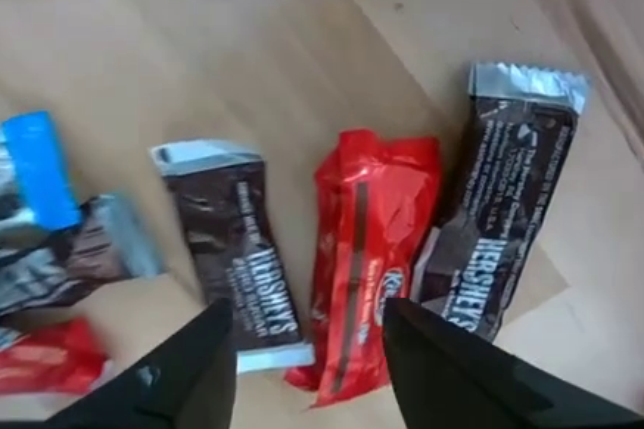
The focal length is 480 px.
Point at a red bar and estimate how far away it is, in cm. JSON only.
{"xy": [361, 260], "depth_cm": 12.7}
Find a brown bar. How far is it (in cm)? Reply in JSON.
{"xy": [243, 274], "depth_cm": 14.3}
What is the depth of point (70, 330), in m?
0.155
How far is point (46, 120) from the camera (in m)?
0.133
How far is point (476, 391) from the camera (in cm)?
6.8
